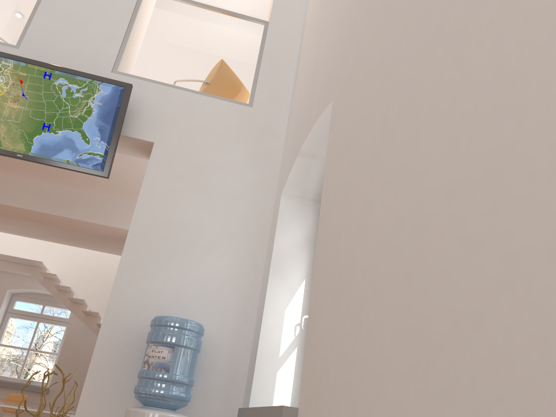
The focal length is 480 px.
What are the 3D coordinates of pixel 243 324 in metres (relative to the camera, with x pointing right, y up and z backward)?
(-0.27, -0.90, -3.73)

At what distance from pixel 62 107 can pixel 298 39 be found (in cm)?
242

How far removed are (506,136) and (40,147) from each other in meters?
3.71

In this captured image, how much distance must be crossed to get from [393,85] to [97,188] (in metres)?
5.28

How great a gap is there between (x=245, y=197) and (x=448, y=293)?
3.17 metres

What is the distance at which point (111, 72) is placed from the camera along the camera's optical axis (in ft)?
14.2

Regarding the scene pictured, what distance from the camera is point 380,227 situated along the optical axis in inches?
61.0

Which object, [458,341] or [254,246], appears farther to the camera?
[254,246]

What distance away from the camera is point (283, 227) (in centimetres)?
379

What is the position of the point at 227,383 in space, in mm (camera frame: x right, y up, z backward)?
(-369, -1288, -3542)

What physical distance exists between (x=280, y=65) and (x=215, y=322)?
2.59m

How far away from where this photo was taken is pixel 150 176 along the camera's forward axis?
404 centimetres

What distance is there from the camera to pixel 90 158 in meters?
3.89

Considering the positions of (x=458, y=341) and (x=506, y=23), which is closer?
(x=458, y=341)

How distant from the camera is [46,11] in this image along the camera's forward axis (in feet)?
14.5

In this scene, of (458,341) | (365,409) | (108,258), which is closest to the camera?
(458,341)

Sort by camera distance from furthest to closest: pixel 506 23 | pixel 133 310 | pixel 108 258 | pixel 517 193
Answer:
pixel 108 258
pixel 133 310
pixel 506 23
pixel 517 193

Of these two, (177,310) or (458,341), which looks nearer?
(458,341)

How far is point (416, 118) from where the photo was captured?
4.77 feet

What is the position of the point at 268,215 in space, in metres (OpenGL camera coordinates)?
(-0.08, -0.06, -4.13)

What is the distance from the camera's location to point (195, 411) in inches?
135

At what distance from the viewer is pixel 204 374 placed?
3531mm

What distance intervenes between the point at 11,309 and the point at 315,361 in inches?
372
